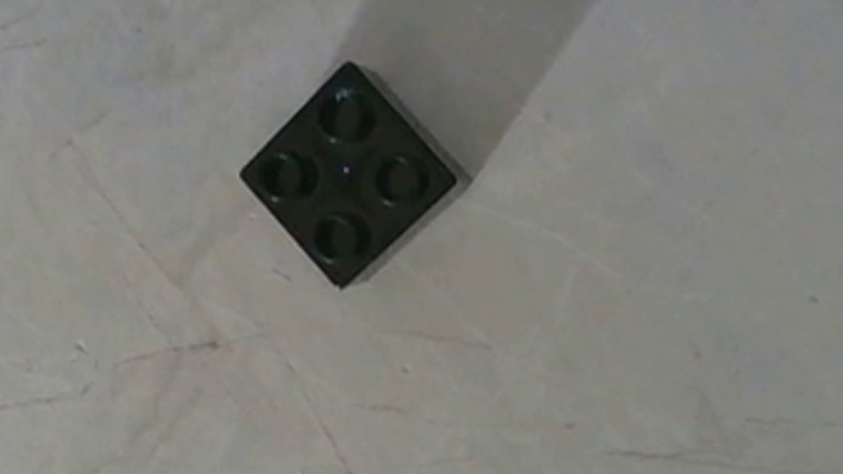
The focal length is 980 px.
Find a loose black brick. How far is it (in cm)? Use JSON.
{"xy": [350, 173], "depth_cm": 18.9}
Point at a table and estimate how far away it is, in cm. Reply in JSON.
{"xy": [806, 390], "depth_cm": 18.7}
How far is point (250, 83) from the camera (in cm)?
21.1
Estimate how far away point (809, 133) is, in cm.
18.0
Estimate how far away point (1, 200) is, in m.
0.24
